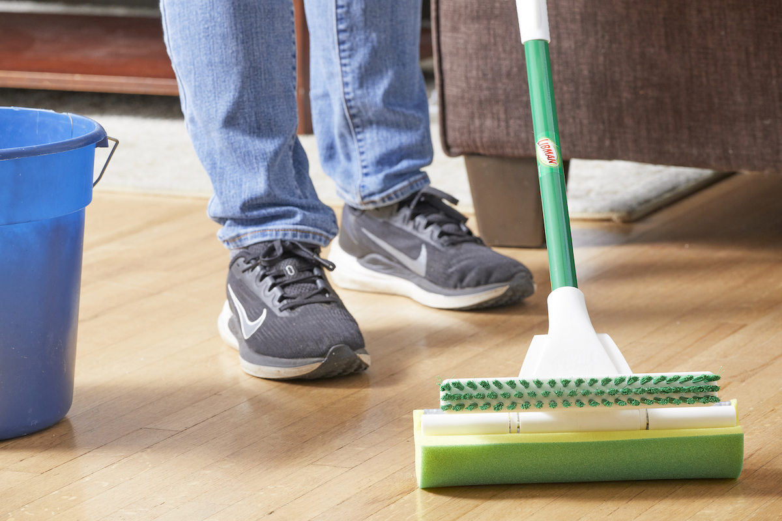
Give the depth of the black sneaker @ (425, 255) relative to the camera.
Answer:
I'd estimate 1.63 meters.
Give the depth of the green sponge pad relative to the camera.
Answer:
I'd estimate 1.16 meters.
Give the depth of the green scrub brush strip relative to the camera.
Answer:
I'd estimate 1.12 meters.
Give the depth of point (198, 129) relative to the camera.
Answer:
I'd estimate 1.45 meters.
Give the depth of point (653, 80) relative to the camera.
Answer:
I'd estimate 1.69 meters.
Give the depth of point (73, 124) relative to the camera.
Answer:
I'd estimate 1.31 meters.
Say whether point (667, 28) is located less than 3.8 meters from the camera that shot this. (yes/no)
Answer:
Yes
